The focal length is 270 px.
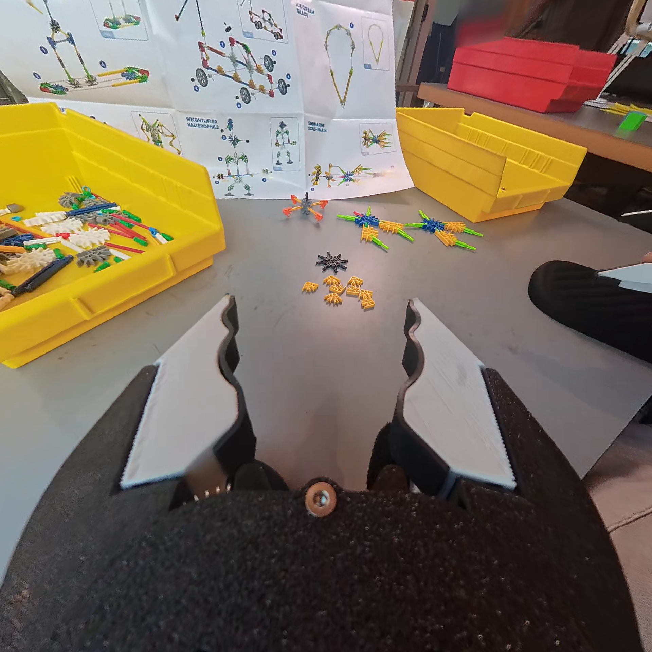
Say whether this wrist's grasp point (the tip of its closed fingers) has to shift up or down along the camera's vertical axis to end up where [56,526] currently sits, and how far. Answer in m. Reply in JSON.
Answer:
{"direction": "down", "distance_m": 0.052}

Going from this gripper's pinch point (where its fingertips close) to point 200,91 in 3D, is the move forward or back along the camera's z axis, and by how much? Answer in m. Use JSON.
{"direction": "forward", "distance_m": 0.228}

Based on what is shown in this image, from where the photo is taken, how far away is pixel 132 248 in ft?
1.032

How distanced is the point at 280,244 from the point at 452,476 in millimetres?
346

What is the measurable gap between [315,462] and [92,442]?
0.481ft

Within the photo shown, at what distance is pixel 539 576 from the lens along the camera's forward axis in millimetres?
45

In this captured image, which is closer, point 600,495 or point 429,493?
point 429,493

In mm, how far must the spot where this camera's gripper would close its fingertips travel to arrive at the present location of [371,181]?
423

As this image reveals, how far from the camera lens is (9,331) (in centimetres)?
18.0

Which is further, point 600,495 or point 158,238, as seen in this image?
point 158,238

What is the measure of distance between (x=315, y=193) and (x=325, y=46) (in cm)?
21.4

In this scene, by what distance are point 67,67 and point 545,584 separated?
589 mm

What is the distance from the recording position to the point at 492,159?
1.288 ft

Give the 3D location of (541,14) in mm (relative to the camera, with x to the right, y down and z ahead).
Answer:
(1880, -2723, 2391)

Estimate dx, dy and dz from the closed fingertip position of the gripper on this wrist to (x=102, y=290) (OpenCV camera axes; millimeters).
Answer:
(-176, -14, 63)

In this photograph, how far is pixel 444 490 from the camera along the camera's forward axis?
6.4cm

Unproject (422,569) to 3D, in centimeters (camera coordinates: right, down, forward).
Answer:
(1.5, 3.9, 4.4)

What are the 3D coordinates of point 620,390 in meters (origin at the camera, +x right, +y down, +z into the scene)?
(0.273, 0.060, 0.253)

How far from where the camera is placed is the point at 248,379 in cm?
22.5

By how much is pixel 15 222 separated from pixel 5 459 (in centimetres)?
30.2

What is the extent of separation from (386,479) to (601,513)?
22.8 centimetres

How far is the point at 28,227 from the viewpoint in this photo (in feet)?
1.035

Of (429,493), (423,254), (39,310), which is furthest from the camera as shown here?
(423,254)

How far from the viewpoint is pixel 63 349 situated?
227 millimetres

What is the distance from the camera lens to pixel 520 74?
1.936ft

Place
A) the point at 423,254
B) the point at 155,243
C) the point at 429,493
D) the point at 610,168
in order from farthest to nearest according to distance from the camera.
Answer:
the point at 610,168 > the point at 423,254 > the point at 155,243 > the point at 429,493

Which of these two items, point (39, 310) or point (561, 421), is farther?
point (561, 421)
